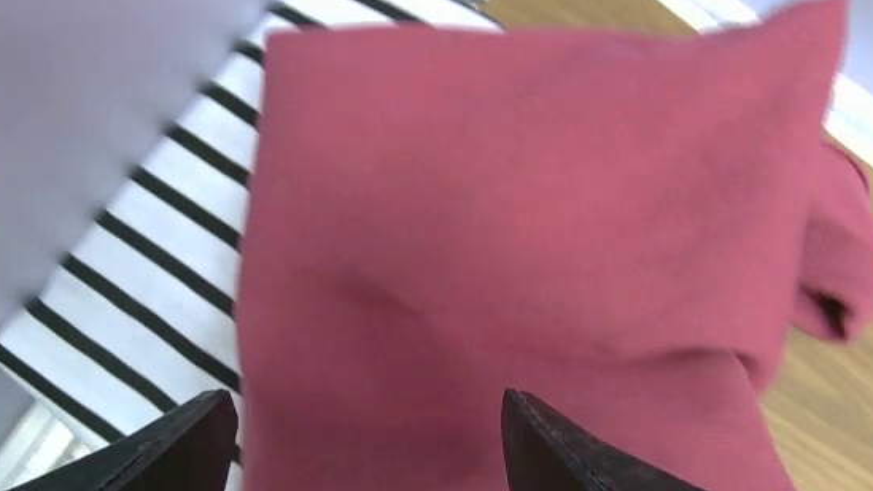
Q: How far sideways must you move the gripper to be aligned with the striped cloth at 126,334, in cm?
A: 8 cm left
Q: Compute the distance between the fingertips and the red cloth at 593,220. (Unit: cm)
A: roughly 9 cm
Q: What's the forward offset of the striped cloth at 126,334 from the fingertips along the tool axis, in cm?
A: roughly 5 cm
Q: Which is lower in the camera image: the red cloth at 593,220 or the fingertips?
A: the fingertips
